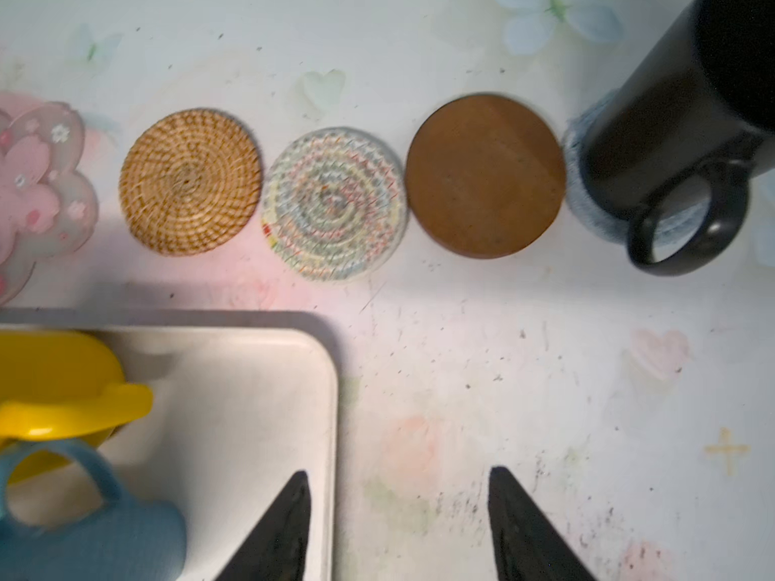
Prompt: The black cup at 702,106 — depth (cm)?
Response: approx. 14.5 cm

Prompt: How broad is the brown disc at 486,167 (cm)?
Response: approx. 11.2 cm

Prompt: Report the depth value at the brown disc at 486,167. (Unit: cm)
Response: approx. 24.1 cm

